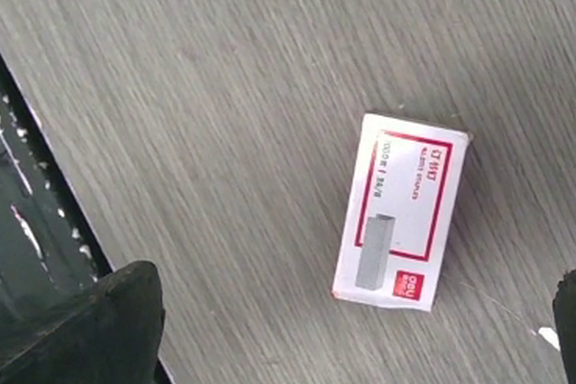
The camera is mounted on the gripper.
The real-world width of the red-and-white box seen at 412,153 is close to 3.5 centimeters.
In real life, the red-and-white box seen at 412,153 is about 6.7 centimeters long.
